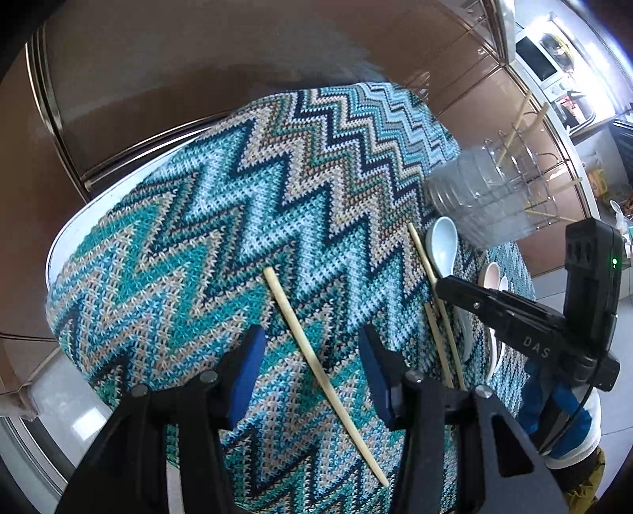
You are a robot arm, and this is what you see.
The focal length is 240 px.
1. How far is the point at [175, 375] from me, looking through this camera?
101mm
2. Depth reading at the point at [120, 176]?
152mm
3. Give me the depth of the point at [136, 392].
61mm
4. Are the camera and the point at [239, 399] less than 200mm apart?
Yep
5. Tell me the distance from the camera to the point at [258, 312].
130mm
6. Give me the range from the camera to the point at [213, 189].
137mm
